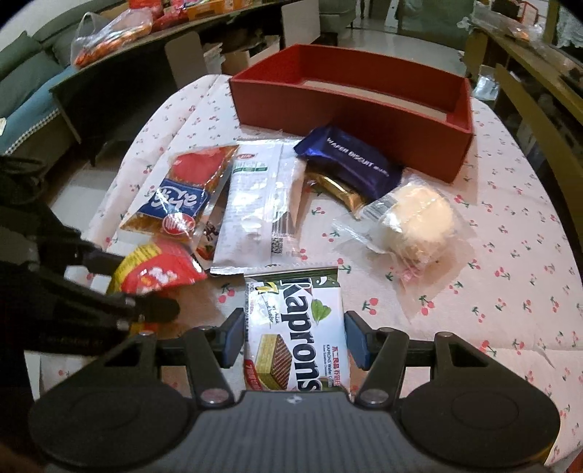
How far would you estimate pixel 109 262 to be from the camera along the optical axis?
172 mm

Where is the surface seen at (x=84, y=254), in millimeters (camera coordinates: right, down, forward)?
(-154, 1, 156)

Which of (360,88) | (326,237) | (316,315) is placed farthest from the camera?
(360,88)

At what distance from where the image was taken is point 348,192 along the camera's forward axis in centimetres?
23.7

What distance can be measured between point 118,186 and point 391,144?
0.313 m

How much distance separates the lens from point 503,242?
0.211m

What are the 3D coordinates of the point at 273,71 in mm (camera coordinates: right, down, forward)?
(-30, -274, 340)

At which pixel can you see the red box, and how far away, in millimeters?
(350, 109), 245 millimeters

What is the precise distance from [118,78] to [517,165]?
2.739 feet

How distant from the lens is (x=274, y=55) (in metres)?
0.323

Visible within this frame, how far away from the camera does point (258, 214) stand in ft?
0.684

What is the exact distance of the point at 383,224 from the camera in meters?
0.183

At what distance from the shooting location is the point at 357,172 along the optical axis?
0.761 ft

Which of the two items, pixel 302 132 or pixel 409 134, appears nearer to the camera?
pixel 409 134

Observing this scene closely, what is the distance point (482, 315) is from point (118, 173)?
41.8cm

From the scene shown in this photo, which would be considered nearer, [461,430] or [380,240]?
[461,430]

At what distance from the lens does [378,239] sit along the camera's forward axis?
191mm

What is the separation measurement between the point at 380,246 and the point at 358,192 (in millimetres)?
70
